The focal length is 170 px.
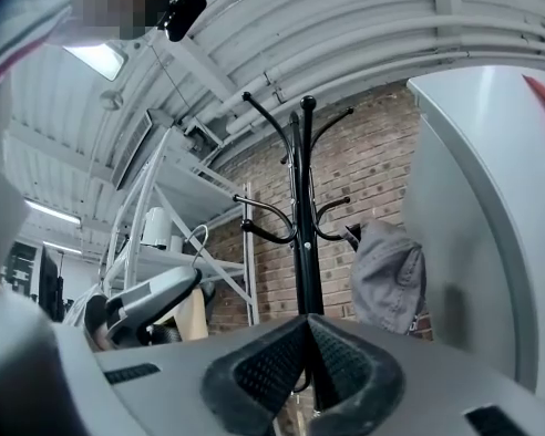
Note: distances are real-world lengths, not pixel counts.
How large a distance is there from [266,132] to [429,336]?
180.2 centimetres

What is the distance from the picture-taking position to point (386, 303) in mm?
174

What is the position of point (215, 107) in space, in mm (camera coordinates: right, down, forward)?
(-477, -870, 1228)

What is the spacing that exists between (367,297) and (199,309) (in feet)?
0.666

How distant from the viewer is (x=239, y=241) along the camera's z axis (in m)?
1.176

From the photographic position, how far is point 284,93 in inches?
41.70

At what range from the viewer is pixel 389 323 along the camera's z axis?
0.162 m

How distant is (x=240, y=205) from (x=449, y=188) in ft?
3.573

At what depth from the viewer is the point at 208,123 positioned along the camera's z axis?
1.355 m

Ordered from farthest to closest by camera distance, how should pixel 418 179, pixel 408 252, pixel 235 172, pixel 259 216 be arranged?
pixel 235 172
pixel 259 216
pixel 418 179
pixel 408 252

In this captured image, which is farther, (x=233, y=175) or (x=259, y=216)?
(x=233, y=175)

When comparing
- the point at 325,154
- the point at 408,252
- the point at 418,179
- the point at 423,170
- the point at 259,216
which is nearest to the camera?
the point at 408,252

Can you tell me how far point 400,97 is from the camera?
802 mm

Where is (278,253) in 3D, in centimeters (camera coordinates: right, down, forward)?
(3.2, 20.8, 95.4)

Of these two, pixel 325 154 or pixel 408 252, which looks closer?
pixel 408 252

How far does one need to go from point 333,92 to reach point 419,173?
115.8cm

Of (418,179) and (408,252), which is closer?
(408,252)

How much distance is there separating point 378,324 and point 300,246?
0.651ft

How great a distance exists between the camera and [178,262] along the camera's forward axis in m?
0.715

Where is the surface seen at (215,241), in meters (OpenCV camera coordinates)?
(-0.466, 0.187, 1.355)

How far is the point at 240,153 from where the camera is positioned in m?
1.592

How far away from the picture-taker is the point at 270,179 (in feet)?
3.951

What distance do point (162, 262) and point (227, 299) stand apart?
0.551 metres
